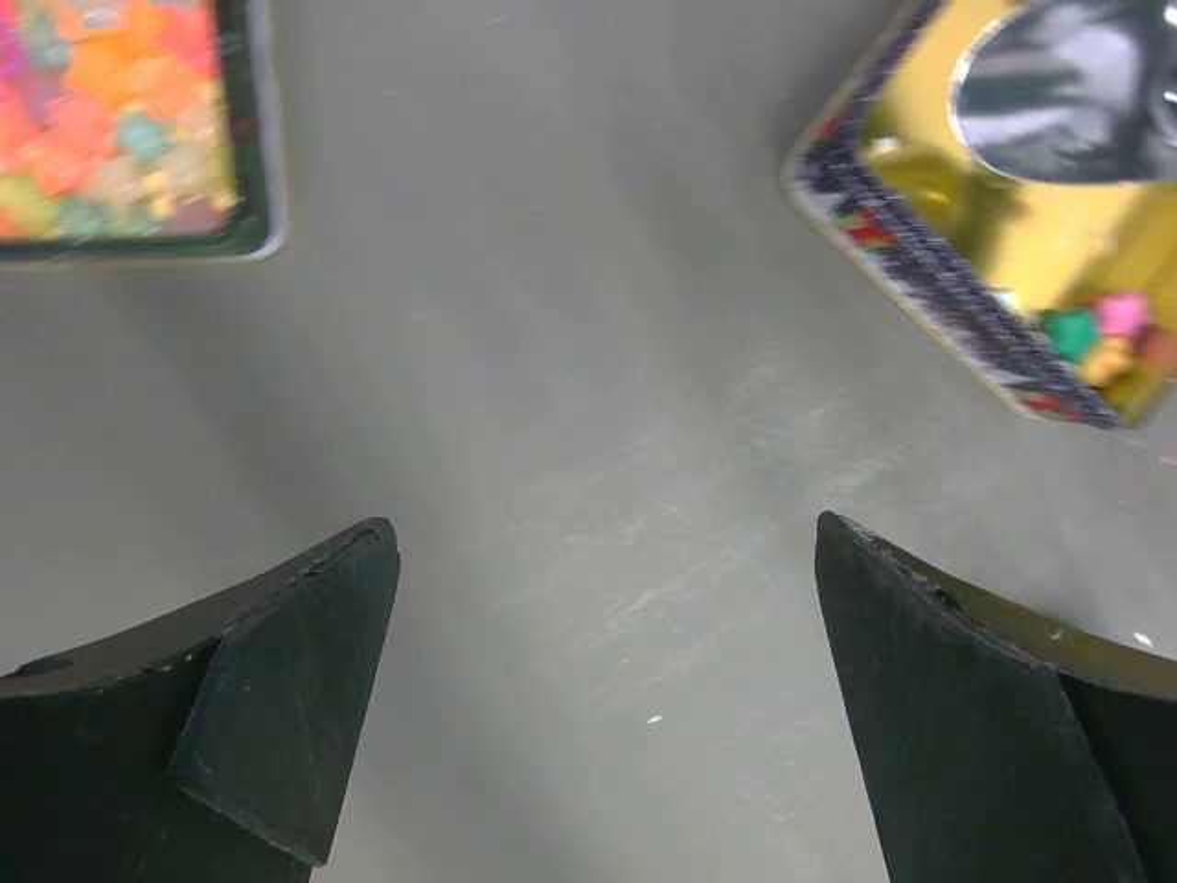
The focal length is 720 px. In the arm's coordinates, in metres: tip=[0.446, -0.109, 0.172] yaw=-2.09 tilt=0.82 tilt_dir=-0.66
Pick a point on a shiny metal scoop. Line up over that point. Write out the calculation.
Shiny metal scoop: at (1063, 96)
Going straight down, the gripper lands at: (555, 466)
Offset right in the image ≈ 0.198 m
Offset up in the image ≈ 0.144 m
Image right, in the arm's axes = (cos(yaw), sin(yaw)) = (cos(-2.09), sin(-2.09)) = (-0.496, -0.868)
Image up, in the arm's axes = (-sin(yaw), cos(yaw)) = (0.868, -0.496)
Move = offset right · image right + offset up · image up = 0.198 · (-0.496, -0.868) + 0.144 · (0.868, -0.496) = (0.027, -0.243) m
New position = tip + move = (0.446, -0.109) + (0.027, -0.243) = (0.473, -0.352) m
Distance to move = √(0.027² + (-0.243)²) = 0.244 m
Lined up before moving (within 0.02 m)? 0.244 ≥ 0.02, so no
